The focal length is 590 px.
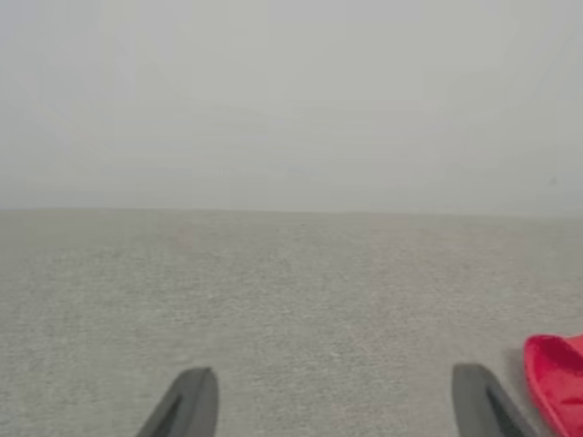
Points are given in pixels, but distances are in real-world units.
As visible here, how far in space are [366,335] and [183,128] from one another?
33.7 centimetres

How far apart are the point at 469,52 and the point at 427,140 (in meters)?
0.100

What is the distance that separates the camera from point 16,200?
0.576 metres

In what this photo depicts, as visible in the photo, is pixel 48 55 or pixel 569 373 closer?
pixel 569 373

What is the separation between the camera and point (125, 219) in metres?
0.408

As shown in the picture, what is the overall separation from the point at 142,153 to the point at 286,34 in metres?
0.173

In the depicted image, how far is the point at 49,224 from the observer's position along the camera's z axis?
396 mm

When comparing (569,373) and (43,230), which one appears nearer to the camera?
(569,373)

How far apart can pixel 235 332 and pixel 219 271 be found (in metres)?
0.058

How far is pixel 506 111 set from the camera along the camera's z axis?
673 mm

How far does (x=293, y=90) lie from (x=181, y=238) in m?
0.259

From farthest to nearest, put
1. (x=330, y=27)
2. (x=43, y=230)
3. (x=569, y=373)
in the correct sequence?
(x=330, y=27), (x=43, y=230), (x=569, y=373)

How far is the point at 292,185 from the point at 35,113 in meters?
0.250

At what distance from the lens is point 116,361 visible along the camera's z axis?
0.283 meters

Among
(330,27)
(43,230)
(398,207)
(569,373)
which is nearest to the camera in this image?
(569,373)

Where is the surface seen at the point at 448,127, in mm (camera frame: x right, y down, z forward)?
(176, -102, 663)

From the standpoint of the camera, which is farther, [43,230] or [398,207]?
[398,207]

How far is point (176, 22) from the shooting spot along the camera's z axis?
1.758 ft

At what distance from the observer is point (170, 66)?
55.3 centimetres

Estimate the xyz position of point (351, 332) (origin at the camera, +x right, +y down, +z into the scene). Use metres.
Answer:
(0.033, 0.061, 0.316)

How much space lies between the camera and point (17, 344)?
0.954 feet

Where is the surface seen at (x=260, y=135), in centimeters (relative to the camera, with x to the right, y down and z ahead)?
(-2.9, -8.2, 60.9)

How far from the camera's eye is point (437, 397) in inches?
10.94
